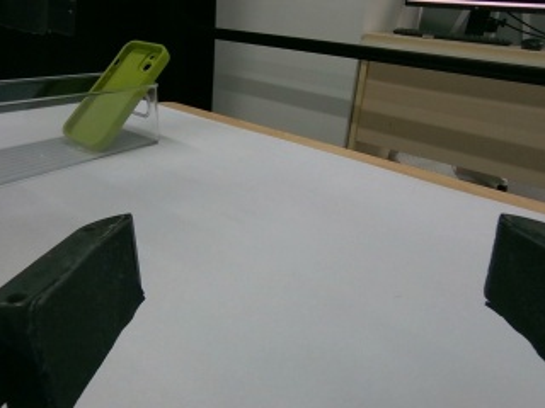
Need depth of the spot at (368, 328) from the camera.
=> 8.5 in.
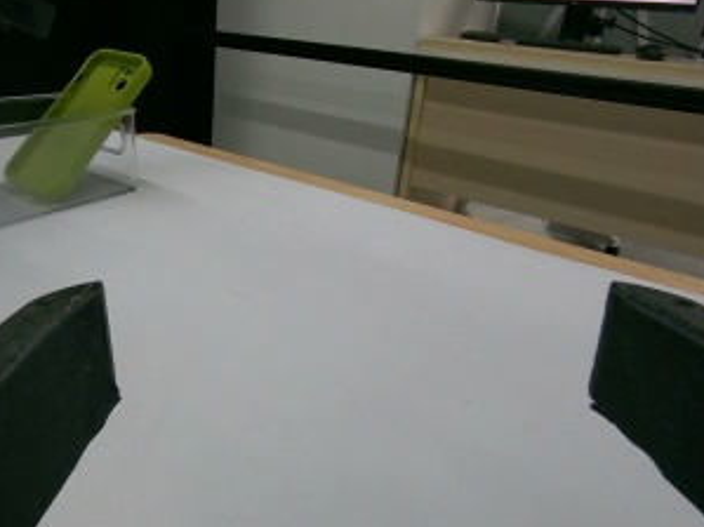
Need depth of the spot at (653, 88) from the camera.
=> 37.8 in.
